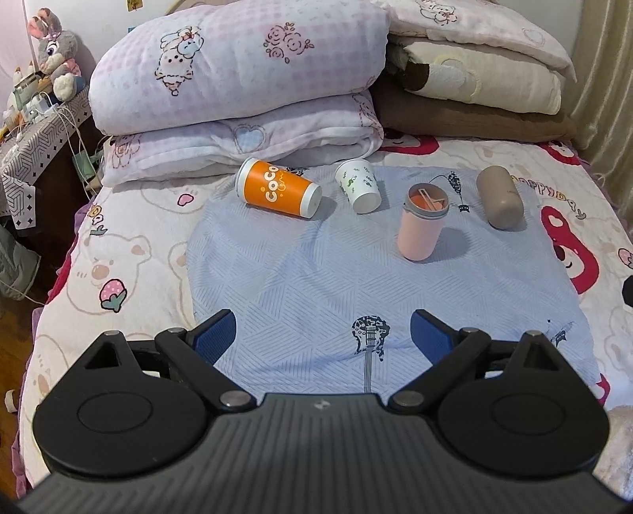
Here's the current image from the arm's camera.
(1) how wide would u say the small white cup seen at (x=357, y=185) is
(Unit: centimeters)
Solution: 5.7
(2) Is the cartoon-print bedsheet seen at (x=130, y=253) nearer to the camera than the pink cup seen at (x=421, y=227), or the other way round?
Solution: pink cup
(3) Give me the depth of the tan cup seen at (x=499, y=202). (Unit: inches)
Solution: 16.8
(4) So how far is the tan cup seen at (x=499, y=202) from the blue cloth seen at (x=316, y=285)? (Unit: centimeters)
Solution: 33.1
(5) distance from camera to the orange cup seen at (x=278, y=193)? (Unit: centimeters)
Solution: 46.3
